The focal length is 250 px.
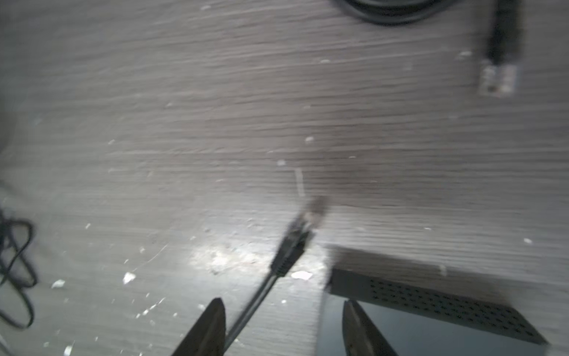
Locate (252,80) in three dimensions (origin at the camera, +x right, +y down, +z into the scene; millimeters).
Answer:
(-20, -55, 148)

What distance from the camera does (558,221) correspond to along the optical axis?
125 millimetres

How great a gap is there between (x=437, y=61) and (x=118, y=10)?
19.5 cm

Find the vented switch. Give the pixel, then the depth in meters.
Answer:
(440, 310), 0.128 meters

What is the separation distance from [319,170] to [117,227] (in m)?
0.158

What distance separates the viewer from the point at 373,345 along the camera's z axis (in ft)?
0.232

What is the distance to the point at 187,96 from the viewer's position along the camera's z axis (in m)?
0.158

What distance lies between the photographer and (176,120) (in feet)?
0.535

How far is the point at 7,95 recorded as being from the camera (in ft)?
0.629

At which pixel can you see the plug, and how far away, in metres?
(305, 220), 0.155 metres

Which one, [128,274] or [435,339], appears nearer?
[435,339]

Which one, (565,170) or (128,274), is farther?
(128,274)

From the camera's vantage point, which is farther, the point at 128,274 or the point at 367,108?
the point at 128,274

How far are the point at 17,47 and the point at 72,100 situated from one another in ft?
0.196

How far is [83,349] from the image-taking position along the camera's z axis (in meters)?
0.221

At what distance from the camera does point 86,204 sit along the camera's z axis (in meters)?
0.192

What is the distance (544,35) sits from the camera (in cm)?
11.3

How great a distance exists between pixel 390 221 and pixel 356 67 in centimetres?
8.4

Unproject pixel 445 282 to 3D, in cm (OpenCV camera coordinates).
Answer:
(9.2, 5.6, 14.3)
